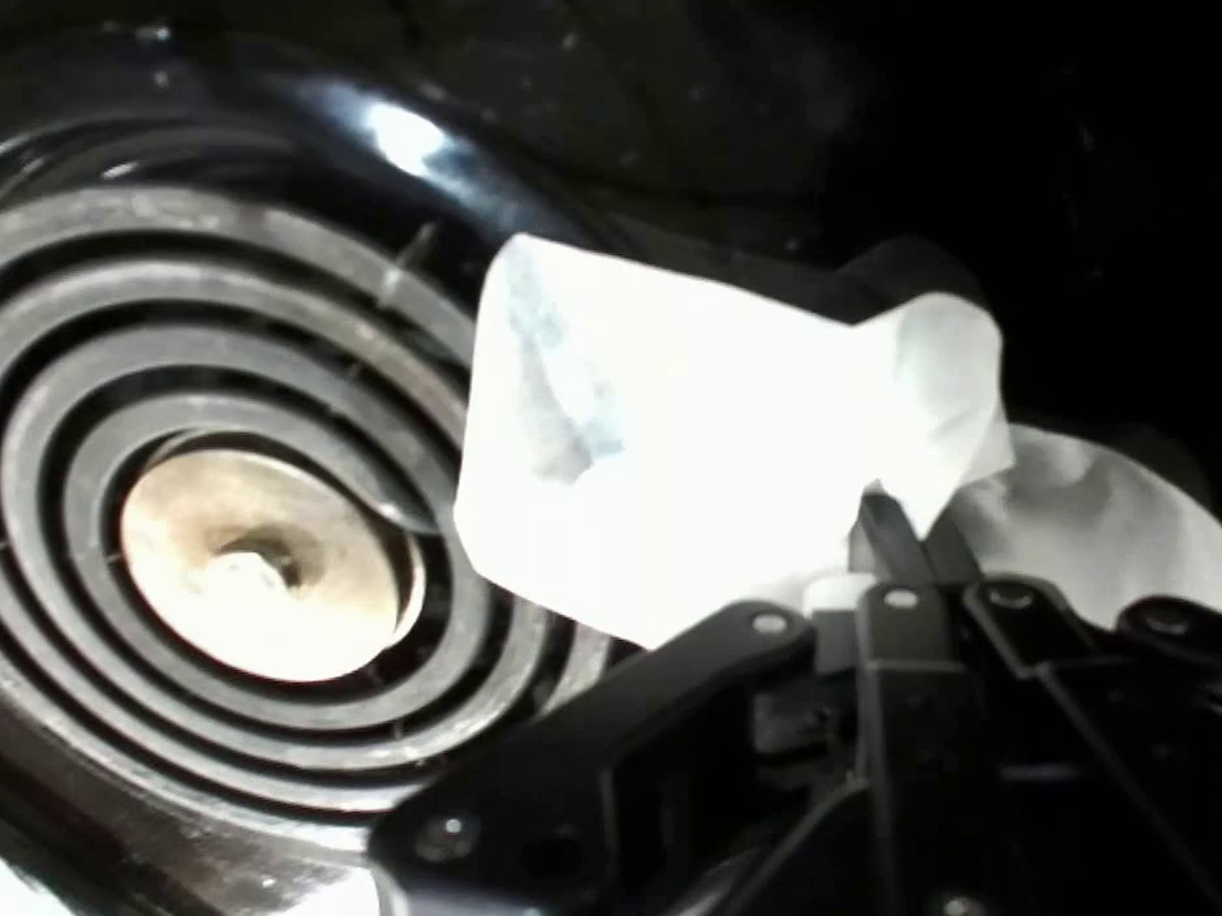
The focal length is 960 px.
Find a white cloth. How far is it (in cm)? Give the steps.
Location: (692, 415)
Endpoints: (468, 424), (1221, 529)
Apparent span = √((1221 − 468)² + (529 − 424)²) = 760 px
Physical span ≈ 13.0 cm
Distance = focal length × physical span / apparent span = 960 × 13.0 / 760 = 16.4 cm
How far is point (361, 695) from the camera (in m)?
0.197
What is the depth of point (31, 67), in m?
0.151
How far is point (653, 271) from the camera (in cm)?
15.4
